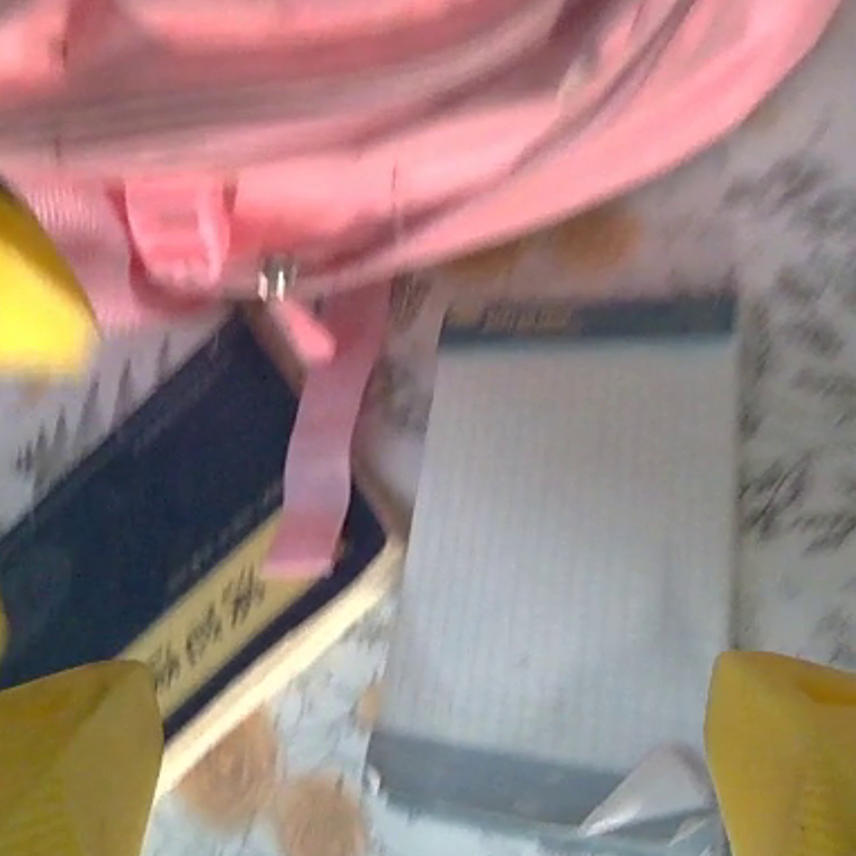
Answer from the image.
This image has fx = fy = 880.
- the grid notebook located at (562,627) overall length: 15 centimeters.
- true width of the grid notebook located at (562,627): 9 centimeters.
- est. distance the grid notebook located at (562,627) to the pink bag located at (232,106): 18 centimeters.
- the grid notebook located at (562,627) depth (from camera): 24 centimeters.
